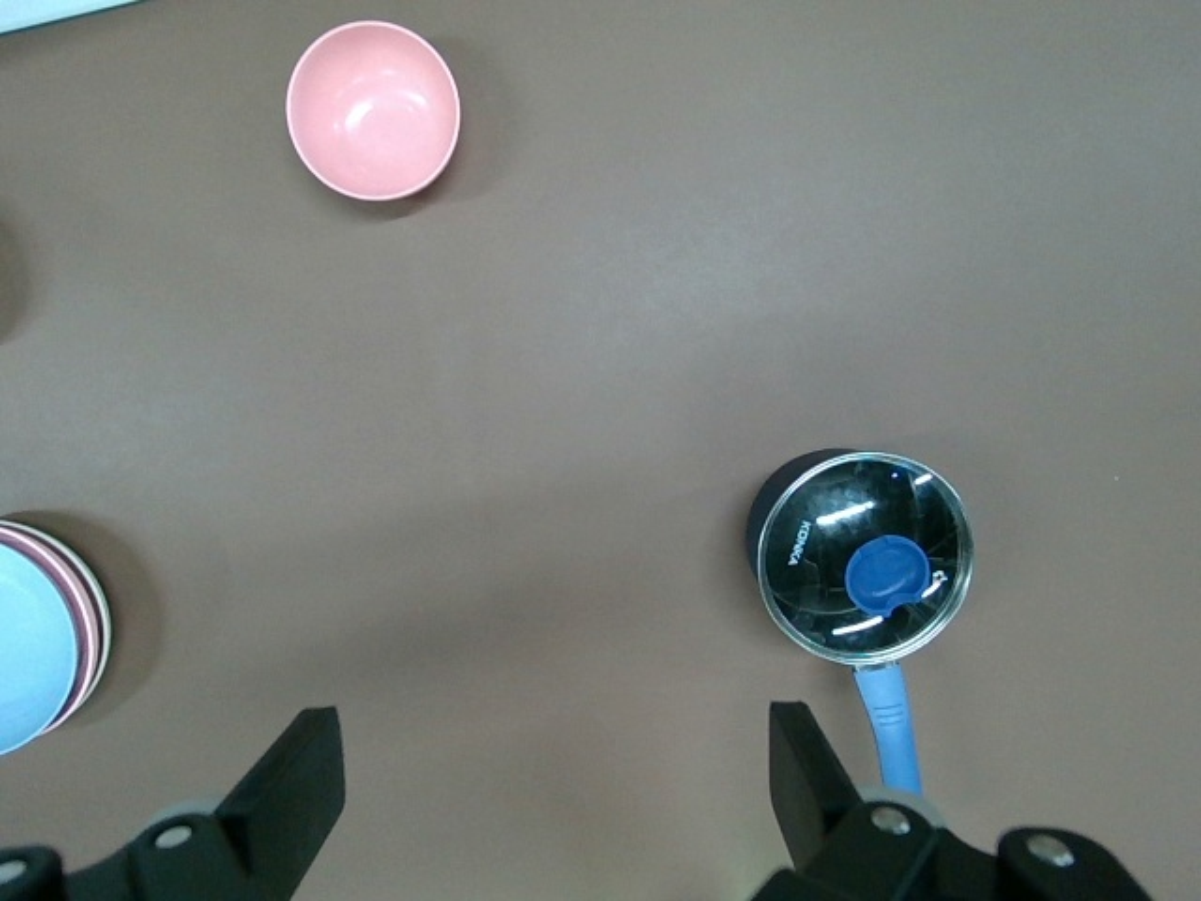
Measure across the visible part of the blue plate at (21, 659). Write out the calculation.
Actual size ≈ 14.6 cm
Opposite edges: (39, 569), (39, 734)
Size in the image = 734 - 569 = 165 px
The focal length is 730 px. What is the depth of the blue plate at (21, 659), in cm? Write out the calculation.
Depth = focal length × actual size / size in the image = 730 × 14.6 / 165 = 64.6 cm
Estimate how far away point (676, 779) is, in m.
0.688
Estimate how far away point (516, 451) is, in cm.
65.4
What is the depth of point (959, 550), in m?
0.587
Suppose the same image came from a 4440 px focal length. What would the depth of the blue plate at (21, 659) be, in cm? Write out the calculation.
Depth = focal length × actual size / size in the image = 4440 × 14.6 / 165 = 392.9 cm
